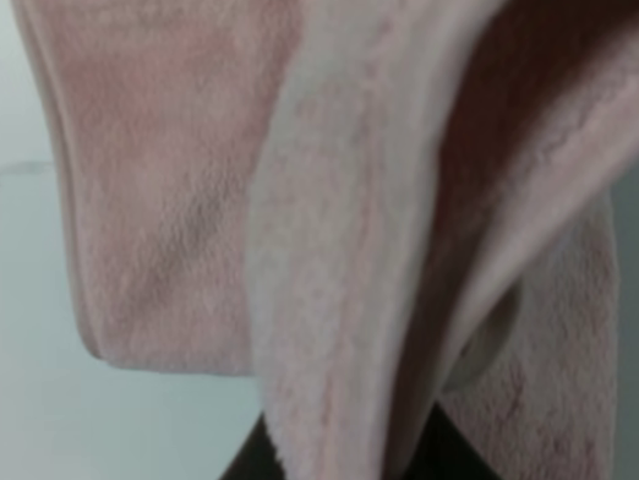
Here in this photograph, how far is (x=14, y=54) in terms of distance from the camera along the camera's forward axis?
26.2 cm

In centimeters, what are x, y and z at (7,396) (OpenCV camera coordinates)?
(-12.1, 6.1, 28.8)

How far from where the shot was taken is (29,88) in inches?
10.38

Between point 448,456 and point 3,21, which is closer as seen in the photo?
point 448,456

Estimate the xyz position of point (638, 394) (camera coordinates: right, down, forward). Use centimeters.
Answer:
(12.3, 6.0, 29.0)

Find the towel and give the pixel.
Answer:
(169, 183)

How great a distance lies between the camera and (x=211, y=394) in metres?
0.287

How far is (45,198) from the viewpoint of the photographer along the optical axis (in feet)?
0.890

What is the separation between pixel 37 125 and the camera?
266 millimetres

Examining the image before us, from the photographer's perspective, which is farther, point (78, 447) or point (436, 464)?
point (78, 447)

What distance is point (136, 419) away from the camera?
0.942 feet

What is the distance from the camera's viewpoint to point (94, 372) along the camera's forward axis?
0.285 meters

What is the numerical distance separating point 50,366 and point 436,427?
221mm

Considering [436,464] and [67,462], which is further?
[67,462]

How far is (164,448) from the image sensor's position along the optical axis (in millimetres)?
291

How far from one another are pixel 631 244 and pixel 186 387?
0.176 metres

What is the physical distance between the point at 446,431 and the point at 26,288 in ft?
0.720

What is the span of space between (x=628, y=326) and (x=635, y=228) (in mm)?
38
